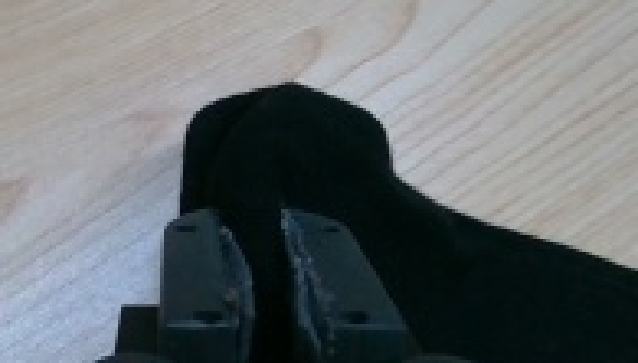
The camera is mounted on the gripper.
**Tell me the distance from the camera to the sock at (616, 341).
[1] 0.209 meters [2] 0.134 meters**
[2]

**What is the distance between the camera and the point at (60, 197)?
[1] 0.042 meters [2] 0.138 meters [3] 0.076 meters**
[2]

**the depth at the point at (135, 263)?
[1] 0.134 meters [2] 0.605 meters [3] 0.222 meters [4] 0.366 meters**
[1]

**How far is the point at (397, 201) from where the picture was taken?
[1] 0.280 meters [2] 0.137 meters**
[2]

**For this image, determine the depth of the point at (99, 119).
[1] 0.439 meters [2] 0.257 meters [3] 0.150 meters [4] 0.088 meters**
[3]

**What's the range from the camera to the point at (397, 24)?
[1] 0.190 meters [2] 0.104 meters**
[1]

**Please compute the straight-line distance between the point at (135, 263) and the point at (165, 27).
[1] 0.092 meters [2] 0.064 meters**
[2]

